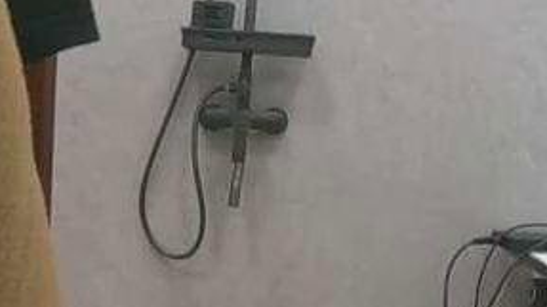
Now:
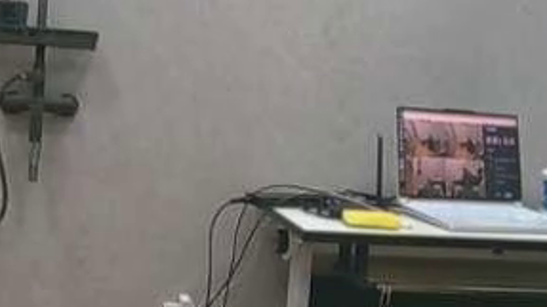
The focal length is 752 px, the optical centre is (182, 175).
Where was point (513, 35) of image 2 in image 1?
out of view
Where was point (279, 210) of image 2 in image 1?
[538, 256]
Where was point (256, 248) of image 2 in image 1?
[506, 301]
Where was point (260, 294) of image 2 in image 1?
out of view
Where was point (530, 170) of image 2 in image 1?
out of view
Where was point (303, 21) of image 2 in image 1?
out of view
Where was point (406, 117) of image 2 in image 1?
out of view
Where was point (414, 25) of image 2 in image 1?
out of view
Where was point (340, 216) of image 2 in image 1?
out of view
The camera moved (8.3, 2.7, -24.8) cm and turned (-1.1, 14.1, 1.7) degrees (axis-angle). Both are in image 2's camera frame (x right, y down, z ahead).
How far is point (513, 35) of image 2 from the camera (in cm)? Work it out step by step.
Match in image 1: out of view, so can't triangulate
Depth: about 205.7 cm
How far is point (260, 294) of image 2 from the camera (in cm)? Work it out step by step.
Match in image 1: out of view, so can't triangulate
Depth: about 204.5 cm
